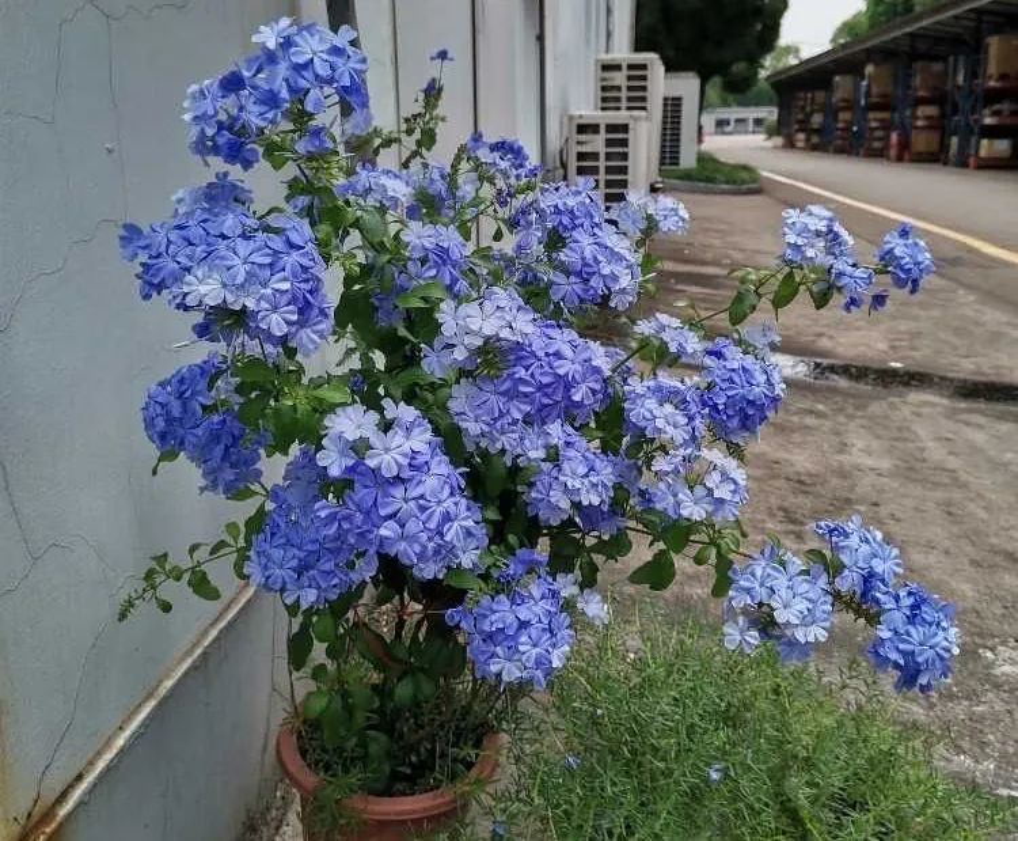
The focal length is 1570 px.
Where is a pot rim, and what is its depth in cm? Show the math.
Position in the image: (392, 802)
Opposite edges: (284, 772), (487, 780)
Size in the image = sqrt((487 - 284)^2 + (780 - 772)^2) = 203 px
Physical size: about 25.3 cm
Distance from the camera = focal length * physical size / size in the image = 1570 * 25.3 / 203 = 195.7 cm
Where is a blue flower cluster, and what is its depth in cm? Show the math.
Position in the image: (235, 268)
Opposite edges: (126, 224), (330, 319)
Size in the image = sqrt((330 - 126)^2 + (319 - 224)^2) = 225 px
Physical size: about 25.1 cm
Distance from the camera = focal length * physical size / size in the image = 1570 * 25.1 / 225 = 175.1 cm
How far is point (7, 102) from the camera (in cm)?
177.3
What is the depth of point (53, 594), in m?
1.819
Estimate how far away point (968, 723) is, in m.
2.275
